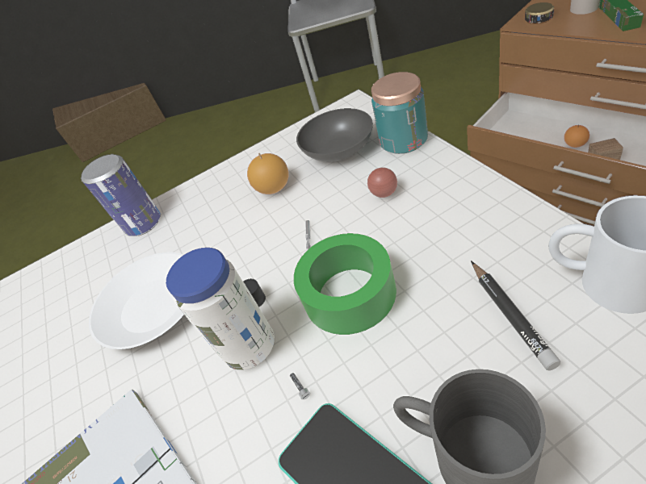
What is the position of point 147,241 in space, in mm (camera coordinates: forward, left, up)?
(730, 281, 1)

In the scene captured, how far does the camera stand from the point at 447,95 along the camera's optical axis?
232.6 centimetres

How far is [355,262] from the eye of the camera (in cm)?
56.8

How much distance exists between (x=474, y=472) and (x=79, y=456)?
1.340 ft

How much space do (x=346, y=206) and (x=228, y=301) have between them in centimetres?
28.1

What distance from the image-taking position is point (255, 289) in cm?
56.1

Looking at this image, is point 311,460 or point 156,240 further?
point 156,240

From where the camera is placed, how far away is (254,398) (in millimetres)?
492

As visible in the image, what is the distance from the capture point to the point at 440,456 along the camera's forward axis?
0.343 meters

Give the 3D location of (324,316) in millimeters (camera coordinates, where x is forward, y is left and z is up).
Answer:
(500, -1, -82)

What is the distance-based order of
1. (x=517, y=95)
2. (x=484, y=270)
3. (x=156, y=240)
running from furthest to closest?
(x=517, y=95) > (x=156, y=240) > (x=484, y=270)

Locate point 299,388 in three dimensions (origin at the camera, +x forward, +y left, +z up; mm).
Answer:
(478, 24, -154)

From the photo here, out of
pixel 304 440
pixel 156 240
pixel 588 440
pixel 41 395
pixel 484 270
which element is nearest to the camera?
pixel 588 440

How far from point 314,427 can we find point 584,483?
9.15 inches

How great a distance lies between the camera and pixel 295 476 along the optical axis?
1.375 ft

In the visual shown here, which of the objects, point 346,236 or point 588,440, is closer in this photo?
point 588,440

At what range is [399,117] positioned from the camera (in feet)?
2.174

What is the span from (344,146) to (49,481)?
0.595 metres

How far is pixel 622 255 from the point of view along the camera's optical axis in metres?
0.404

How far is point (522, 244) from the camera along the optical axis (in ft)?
1.772

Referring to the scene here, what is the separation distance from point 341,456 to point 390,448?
4.5cm

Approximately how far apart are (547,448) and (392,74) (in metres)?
0.530
